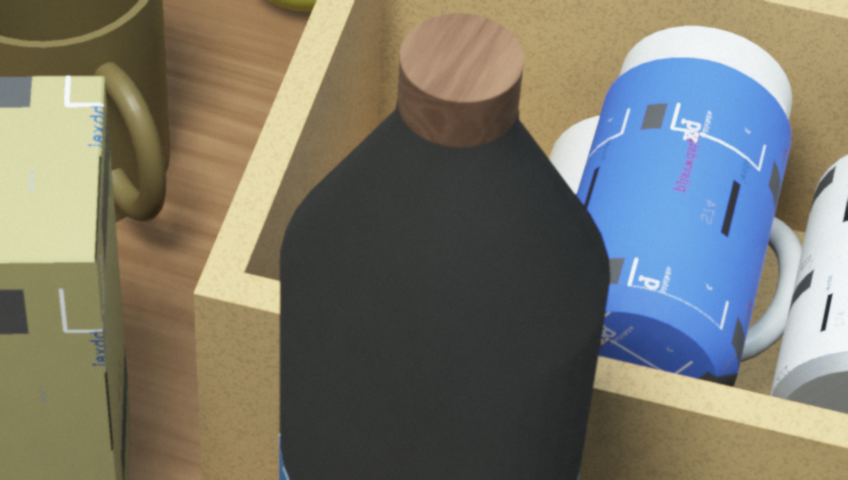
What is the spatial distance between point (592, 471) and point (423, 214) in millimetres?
219

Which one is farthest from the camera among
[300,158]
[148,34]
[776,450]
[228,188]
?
[228,188]

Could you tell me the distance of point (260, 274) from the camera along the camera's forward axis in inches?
32.55

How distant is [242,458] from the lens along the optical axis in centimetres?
85.5

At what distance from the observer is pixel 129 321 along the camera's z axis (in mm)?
936

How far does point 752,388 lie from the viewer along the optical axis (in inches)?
36.41

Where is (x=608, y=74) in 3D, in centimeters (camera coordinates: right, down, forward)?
(7.0, -6.3, 93.9)

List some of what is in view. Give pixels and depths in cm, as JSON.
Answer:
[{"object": "jar", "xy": [687, 197], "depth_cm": 80.7}]

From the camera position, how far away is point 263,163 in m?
0.830

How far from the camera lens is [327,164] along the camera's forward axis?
0.903m

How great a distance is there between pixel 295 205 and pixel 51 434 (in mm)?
127

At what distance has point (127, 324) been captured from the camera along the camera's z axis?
93.5cm

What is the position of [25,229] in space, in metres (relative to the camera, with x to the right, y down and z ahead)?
(-0.117, -0.003, 0.729)

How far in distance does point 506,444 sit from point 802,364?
193 mm

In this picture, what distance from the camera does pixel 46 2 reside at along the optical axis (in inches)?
38.47

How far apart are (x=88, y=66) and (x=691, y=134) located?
0.224m

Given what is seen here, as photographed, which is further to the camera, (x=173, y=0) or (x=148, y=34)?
(x=173, y=0)
